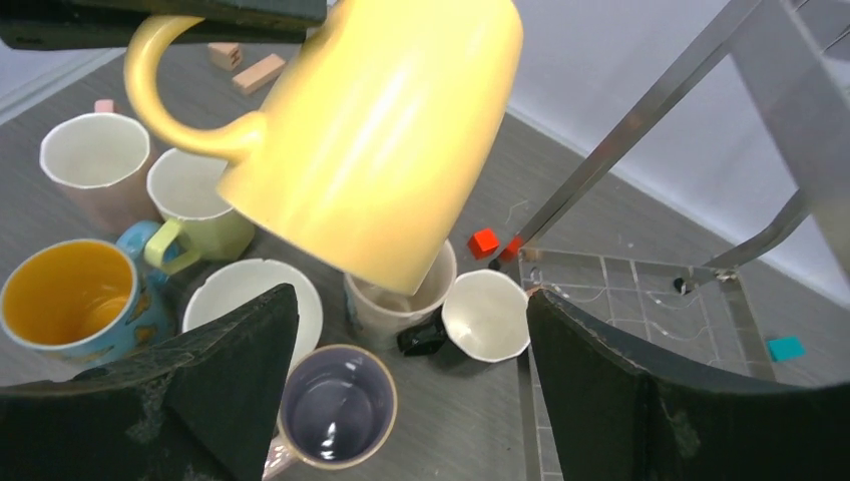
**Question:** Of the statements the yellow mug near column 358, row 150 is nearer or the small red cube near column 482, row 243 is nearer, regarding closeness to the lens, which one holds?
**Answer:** the yellow mug is nearer

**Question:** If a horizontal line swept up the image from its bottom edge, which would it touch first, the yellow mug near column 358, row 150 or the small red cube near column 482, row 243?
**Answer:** the small red cube

